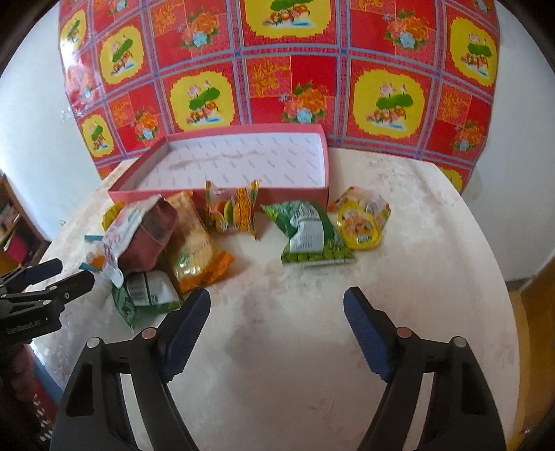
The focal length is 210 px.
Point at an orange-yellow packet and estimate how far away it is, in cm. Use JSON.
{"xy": [230, 207], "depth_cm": 17.9}
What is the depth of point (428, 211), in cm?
19.5
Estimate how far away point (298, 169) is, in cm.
26.1
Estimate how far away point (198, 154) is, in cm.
31.5
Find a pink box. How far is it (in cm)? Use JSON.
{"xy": [286, 155], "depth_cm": 28.7}
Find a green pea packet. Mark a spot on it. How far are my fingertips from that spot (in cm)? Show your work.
Where the fingertips would meet: pixel (279, 291), depth: about 12.9 cm
Green pea packet: pixel (316, 243), depth: about 14.7 cm
Ahead = object depth - fingertip depth = 14.7 - 12.9 = 1.8 cm
Right of the fingertips: about 2.6 cm
Down from the fingertips: about -2.9 cm
Straight-line distance = sqrt(ahead^2 + right^2 + down^2) = sqrt(1.8^2 + 2.6^2 + (-2.9)^2) = 4.3 cm
